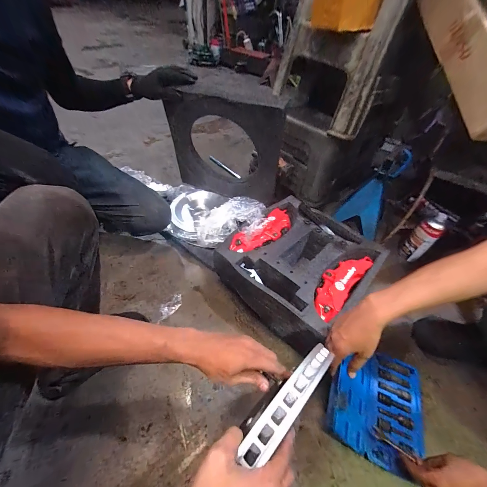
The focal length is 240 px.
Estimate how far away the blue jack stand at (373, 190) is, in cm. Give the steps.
Edges: (402, 143), (358, 231)
Real size ≈ 40.1 cm
Apparent size = sqrt((402 - 358)^2 + (231 - 143)^2) = 98 px
Distance = focal length * real size / apparent size = 240 * 40.1 / 98 = 98.2 cm
